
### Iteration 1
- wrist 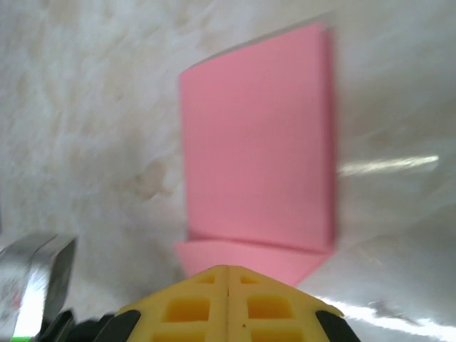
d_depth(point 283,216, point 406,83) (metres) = 0.036
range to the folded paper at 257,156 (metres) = 0.145
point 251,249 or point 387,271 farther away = point 251,249
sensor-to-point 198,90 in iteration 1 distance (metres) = 0.168
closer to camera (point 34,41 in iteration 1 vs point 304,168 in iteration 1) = point 304,168 in iteration 1

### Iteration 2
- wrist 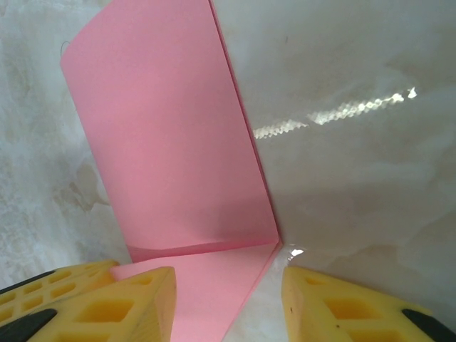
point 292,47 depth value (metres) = 0.072
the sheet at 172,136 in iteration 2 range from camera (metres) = 0.108
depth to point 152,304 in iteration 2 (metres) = 0.069
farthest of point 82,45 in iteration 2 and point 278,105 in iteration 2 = point 82,45 in iteration 2
